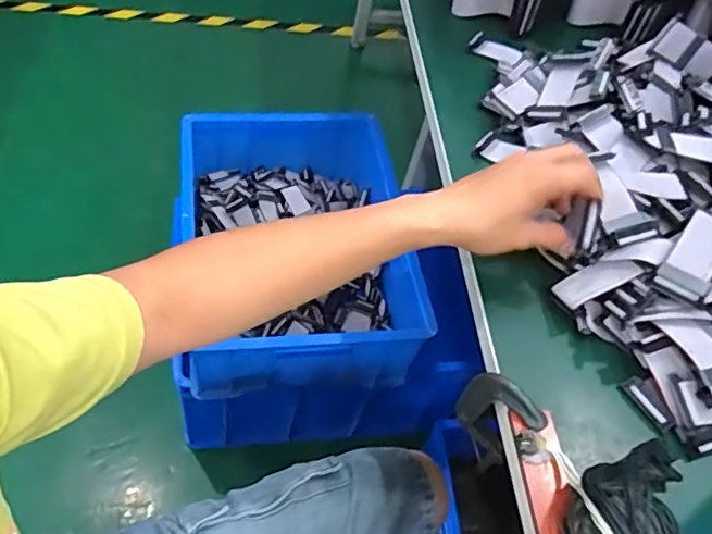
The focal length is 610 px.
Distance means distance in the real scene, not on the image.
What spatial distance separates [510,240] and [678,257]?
141 millimetres

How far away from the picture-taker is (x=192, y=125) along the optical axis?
41.88 inches

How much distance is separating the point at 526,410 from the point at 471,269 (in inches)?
5.62

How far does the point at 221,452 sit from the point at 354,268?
81.7 centimetres

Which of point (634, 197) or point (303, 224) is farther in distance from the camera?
point (634, 197)

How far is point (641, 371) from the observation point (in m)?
0.528

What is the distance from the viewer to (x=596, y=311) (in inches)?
21.43

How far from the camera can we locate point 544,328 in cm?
54.1

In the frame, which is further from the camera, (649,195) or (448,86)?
(448,86)

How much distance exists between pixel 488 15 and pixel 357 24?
4.900 feet

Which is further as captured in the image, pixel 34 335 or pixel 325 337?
pixel 325 337

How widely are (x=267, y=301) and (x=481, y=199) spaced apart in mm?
188

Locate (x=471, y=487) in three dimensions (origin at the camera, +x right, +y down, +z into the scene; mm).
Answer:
(214, 417, 1187)

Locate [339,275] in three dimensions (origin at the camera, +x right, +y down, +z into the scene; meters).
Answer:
(-0.015, 0.007, 0.494)

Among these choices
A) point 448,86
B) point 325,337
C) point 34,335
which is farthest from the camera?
point 325,337

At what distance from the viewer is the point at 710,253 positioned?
0.523 m

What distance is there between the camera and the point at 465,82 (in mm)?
770

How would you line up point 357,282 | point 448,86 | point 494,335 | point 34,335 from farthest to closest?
point 357,282 → point 448,86 → point 494,335 → point 34,335

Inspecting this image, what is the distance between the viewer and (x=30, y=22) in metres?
2.188

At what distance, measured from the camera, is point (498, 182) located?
0.500 metres

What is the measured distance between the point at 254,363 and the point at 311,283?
40.7cm

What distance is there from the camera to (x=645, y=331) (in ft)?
1.711

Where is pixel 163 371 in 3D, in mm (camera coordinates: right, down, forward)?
(-373, 201, 1146)
